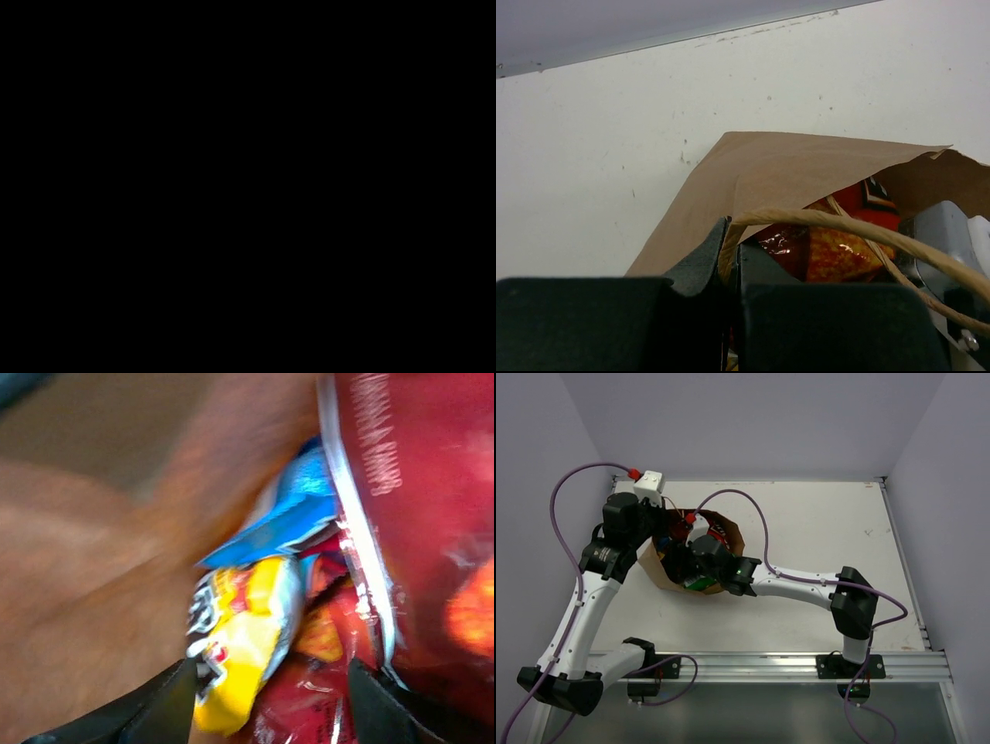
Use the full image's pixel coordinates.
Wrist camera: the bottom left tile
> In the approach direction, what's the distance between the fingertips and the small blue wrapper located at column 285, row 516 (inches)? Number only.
1.2
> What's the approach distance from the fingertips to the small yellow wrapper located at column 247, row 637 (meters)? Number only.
0.011
